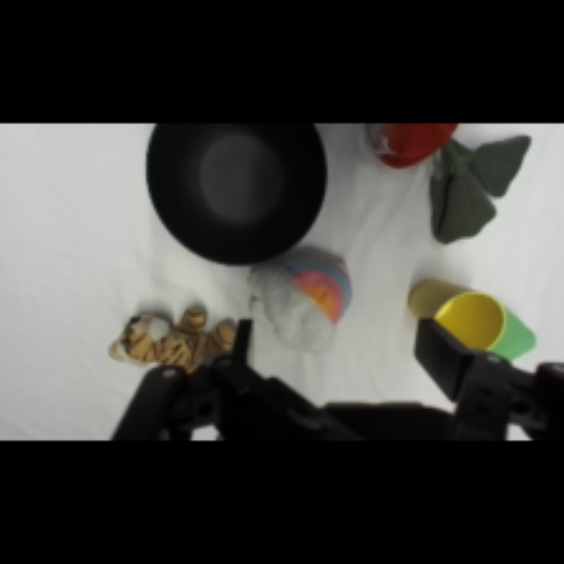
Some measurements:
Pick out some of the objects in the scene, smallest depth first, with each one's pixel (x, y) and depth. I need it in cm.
- red object: [409, 144], 28.4 cm
- dark green fabric leaf: [497, 164], 33.4 cm
- dark green fabric leaf: [469, 210], 33.6 cm
- dark green fabric leaf: [439, 185], 34.1 cm
- black bowl: [227, 192], 35.6 cm
- yellow cup: [474, 318], 36.2 cm
- tiger plush toy: [147, 338], 36.3 cm
- green cup: [517, 338], 37.9 cm

